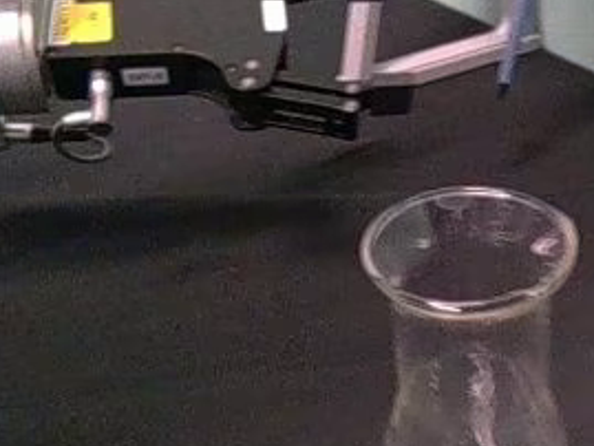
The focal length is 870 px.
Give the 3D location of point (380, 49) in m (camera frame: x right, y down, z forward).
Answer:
(0.068, -0.139, 0.696)

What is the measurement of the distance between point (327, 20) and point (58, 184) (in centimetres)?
30.1

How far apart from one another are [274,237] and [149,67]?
0.423 ft

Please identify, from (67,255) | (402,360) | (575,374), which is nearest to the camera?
(402,360)

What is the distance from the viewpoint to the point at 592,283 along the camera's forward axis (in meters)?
0.398

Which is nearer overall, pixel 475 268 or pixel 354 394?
pixel 475 268

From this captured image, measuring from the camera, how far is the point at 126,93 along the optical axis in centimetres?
38.4

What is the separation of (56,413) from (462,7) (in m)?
0.518

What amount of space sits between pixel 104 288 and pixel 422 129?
0.739 feet

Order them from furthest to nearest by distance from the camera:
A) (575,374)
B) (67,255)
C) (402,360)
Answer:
(67,255)
(575,374)
(402,360)

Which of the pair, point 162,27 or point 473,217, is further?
point 162,27

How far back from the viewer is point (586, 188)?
473 millimetres

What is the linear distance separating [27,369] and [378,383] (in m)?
0.155

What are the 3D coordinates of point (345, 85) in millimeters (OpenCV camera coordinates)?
(21, -57, 361)

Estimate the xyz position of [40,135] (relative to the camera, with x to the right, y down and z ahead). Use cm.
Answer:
(-11.4, -4.0, 42.3)

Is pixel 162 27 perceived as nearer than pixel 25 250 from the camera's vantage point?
Yes

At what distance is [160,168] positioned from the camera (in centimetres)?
55.1

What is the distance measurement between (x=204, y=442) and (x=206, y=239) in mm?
149

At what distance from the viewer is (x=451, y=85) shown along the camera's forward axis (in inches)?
24.17

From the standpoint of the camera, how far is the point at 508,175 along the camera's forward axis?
1.625 ft

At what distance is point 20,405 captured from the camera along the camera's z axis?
386mm

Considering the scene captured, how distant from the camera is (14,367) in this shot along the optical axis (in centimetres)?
40.6

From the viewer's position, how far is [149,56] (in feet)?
1.211
